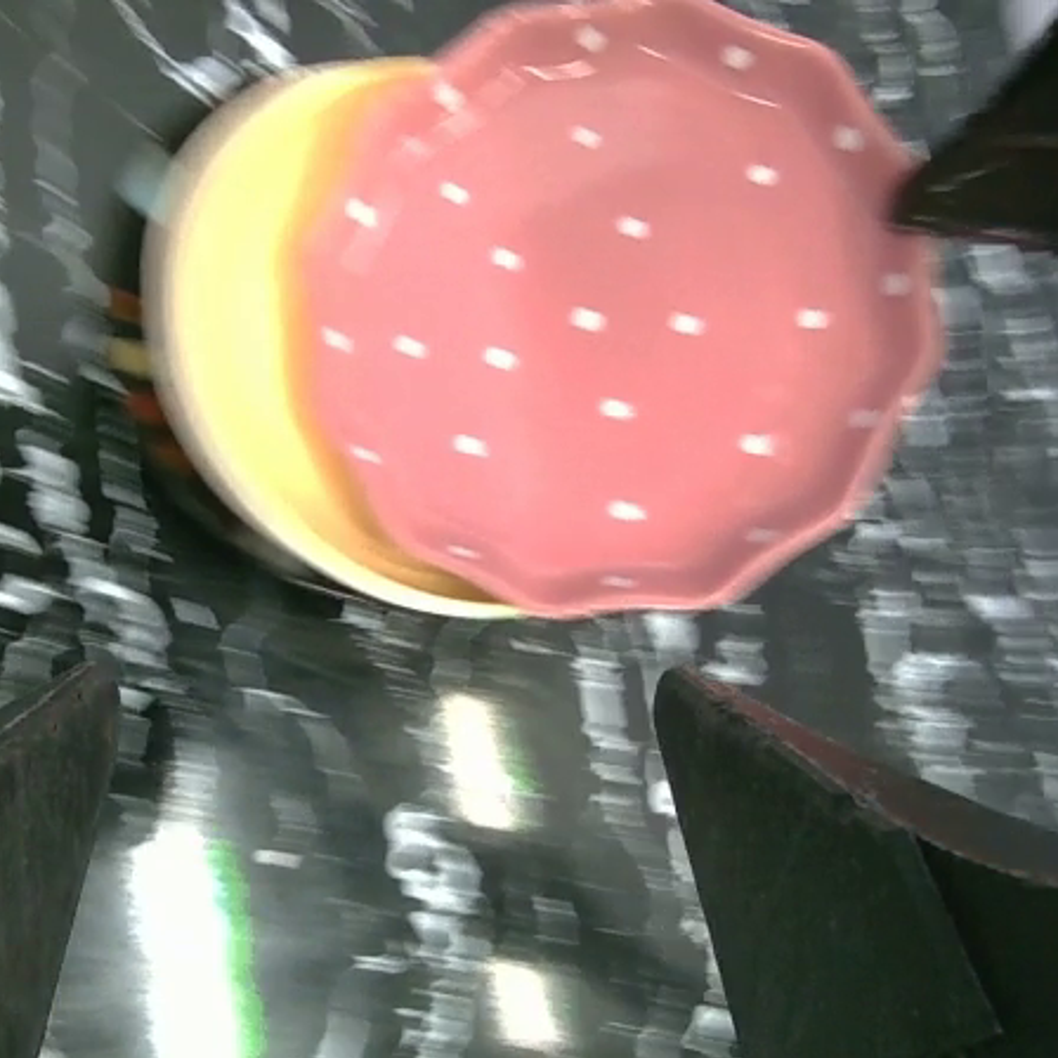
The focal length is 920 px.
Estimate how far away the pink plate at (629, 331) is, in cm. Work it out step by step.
True size ≈ 18.8 cm
Edges: (312, 328), (932, 285)
Size in the image = √((932 − 312)² + (328 − 285)²) = 621 px
Distance = focal length × true size / size in the image = 920 × 18.8 / 621 = 27.9 cm
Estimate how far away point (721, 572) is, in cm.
28.0
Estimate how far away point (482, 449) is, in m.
0.303
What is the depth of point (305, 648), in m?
0.358
